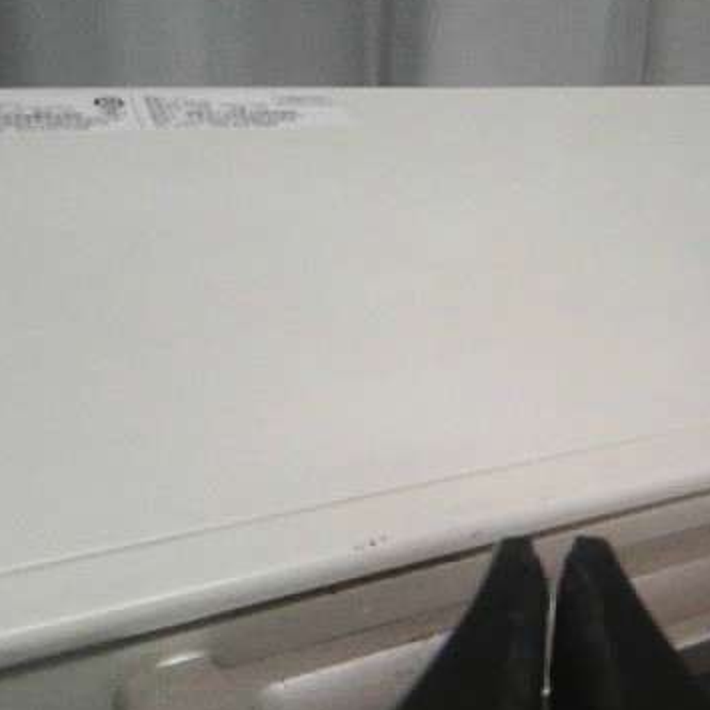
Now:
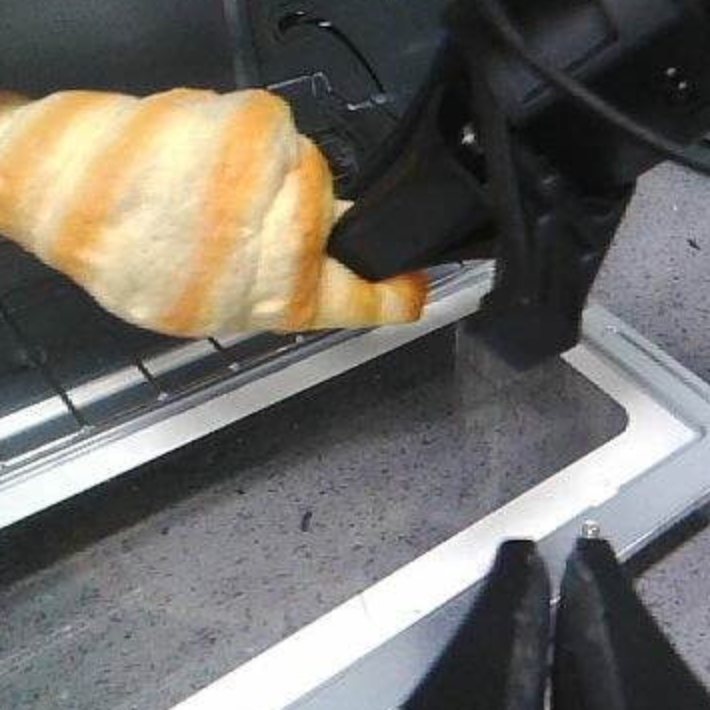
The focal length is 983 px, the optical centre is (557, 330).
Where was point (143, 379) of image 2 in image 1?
out of view
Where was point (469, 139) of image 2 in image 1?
out of view
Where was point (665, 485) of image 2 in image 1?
out of view
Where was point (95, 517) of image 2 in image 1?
out of view
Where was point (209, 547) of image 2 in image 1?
out of view
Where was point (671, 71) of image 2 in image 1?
out of view
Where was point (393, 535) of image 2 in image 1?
out of view
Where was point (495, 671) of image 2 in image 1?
on the gripper
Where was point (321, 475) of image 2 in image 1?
out of view
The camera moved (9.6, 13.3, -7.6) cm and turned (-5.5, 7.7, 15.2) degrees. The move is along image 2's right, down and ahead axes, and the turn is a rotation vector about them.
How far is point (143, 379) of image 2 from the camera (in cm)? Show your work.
Match in image 1: out of view, so can't triangulate
Estimated depth ≈ 35.9 cm
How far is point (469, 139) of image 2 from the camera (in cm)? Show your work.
Match in image 1: out of view, so can't triangulate
Estimated depth ≈ 26.0 cm
